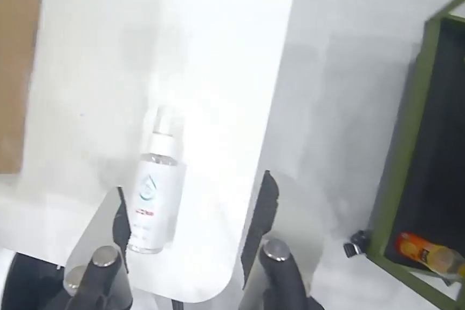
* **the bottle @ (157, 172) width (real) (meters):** 0.04
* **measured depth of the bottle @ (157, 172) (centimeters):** 24
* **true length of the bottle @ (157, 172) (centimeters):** 14
